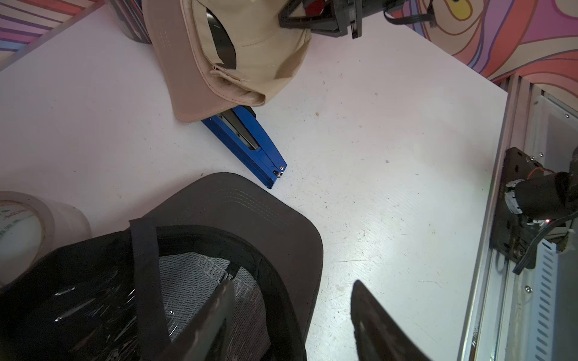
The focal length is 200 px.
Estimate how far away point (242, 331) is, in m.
0.22
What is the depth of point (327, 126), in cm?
33.1
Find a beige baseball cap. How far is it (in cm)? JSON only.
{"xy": [209, 87], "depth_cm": 25.5}
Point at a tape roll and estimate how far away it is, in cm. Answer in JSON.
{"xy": [59, 222], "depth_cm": 19.9}
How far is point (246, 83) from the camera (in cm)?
24.4
